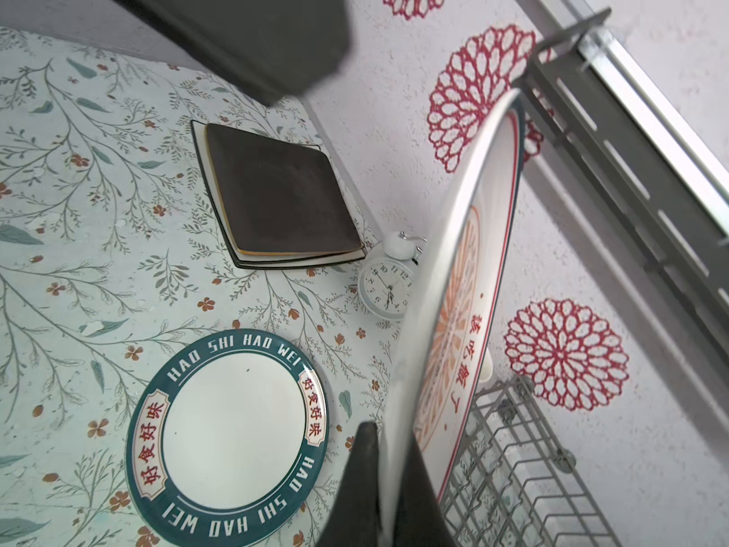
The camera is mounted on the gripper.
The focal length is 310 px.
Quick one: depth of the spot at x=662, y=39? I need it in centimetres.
31.1

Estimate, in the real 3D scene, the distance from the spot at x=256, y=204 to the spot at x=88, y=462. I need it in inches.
11.4

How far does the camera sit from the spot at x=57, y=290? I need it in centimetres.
30.8

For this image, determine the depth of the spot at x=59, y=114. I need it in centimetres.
38.5

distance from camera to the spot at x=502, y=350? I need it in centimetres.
52.6

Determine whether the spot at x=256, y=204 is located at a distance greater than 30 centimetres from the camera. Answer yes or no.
Yes

